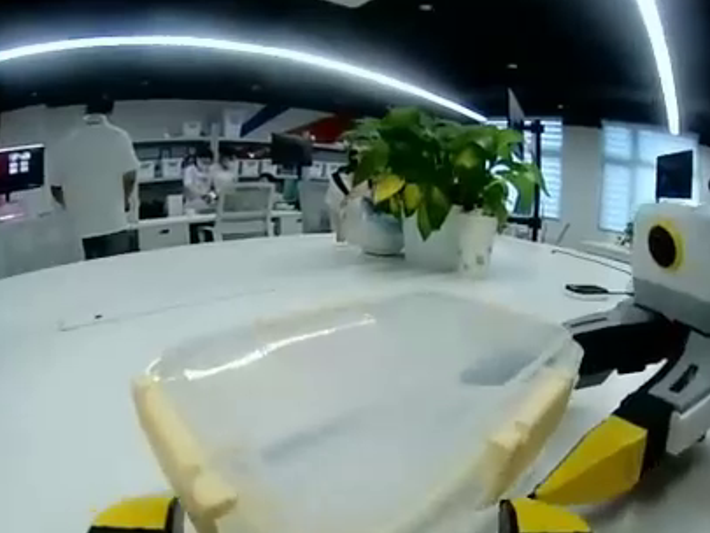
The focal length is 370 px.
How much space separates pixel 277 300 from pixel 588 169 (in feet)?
19.064

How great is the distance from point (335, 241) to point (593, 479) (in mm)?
975

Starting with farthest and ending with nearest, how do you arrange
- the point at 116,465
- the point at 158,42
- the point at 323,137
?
1. the point at 323,137
2. the point at 158,42
3. the point at 116,465

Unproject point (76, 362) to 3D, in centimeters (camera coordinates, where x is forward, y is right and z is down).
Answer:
(25.0, -24.6, 7.3)

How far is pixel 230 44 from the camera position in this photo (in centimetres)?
322.8

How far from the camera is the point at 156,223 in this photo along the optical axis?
2.521 metres

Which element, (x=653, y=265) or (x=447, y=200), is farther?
(x=447, y=200)

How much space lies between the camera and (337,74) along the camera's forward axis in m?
4.960

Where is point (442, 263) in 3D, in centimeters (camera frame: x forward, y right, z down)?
(67.5, 16.2, -0.7)

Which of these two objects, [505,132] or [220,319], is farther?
[505,132]

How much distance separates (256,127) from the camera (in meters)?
5.680

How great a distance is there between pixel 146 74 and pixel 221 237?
3.337m

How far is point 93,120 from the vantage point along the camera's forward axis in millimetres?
1828

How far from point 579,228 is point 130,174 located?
5.590m

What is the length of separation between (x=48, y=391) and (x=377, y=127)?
63.2 cm

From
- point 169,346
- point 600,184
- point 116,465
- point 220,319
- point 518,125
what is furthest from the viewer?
point 600,184

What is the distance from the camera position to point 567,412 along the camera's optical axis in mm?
213

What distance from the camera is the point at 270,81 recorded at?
506.9 centimetres

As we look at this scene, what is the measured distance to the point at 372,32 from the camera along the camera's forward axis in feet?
10.908

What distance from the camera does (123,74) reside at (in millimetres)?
3808

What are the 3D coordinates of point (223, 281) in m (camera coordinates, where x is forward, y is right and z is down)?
(0.547, -0.202, 0.019)

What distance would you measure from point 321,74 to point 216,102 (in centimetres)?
168.7
